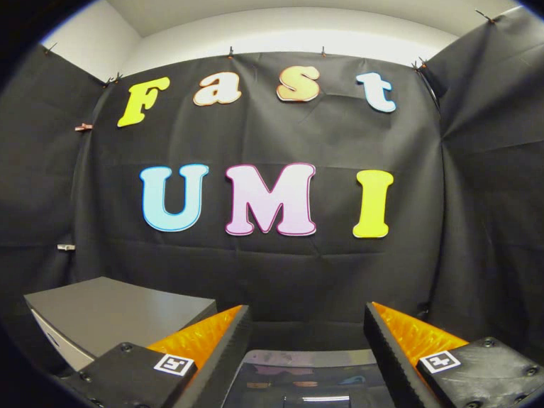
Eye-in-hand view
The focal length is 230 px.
The range from the camera to the spot at pixel column 214, row 135 is 37.3 in.
Looking at the spot at pixel column 185, row 123 and the spot at pixel column 462, row 238, what sits nearer the lens is the spot at pixel column 462, row 238.
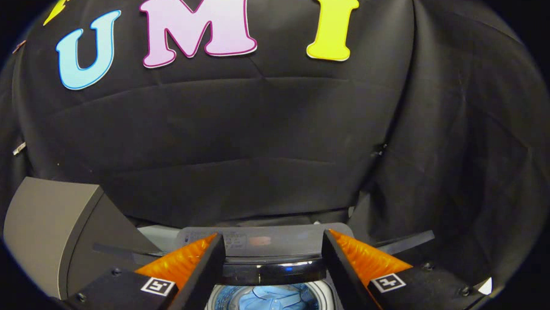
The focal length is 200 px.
The range from the camera to the spot at pixel column 111, row 124 is 21.3 in.
Looking at the spot at pixel column 417, row 150 and the spot at pixel column 360, row 36, what sits nearer the lens is the spot at pixel column 360, row 36.
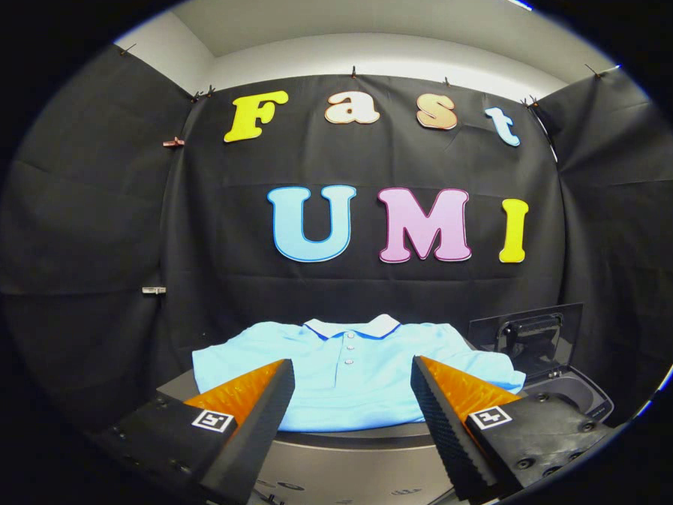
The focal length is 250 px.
The range from the camera to the dark lid seen at column 528, row 331 is 15.4 in.
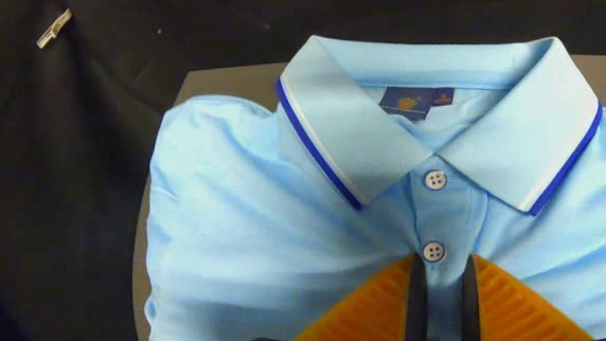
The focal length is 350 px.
The range from the camera to the folded shirt seen at column 440, row 226 is 5.5 in.
